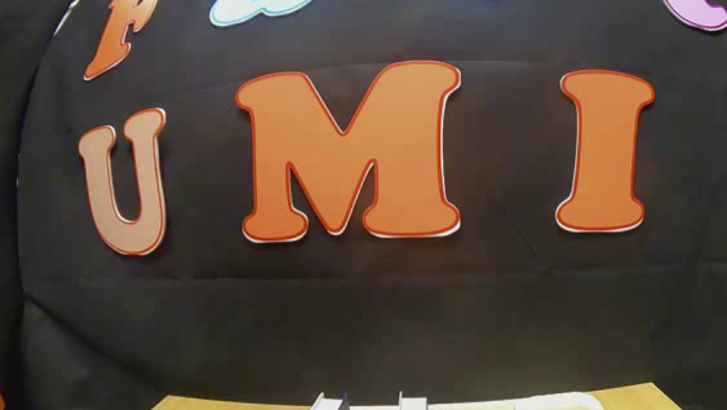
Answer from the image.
The z-distance from the camera to the spot at pixel column 462, row 212 is 714 mm.
The spot at pixel column 182, row 145 appears at a camera distance of 792 mm.
The actual distance between the spot at pixel column 218, row 141 and the spot at pixel column 257, row 286 is close to 324 mm.
Looking through the camera, the spot at pixel column 242, row 91 is about 753 mm away.
The camera depth at the spot at pixel column 159, row 221 is 818 mm.
The z-distance from the camera to the spot at pixel column 566, row 9 is 658 mm.
The distance from the camera to the spot at pixel column 218, row 141 is 777 mm.
The distance from the spot at pixel column 242, row 91 to the spot at pixel column 159, row 221 is 340 mm.
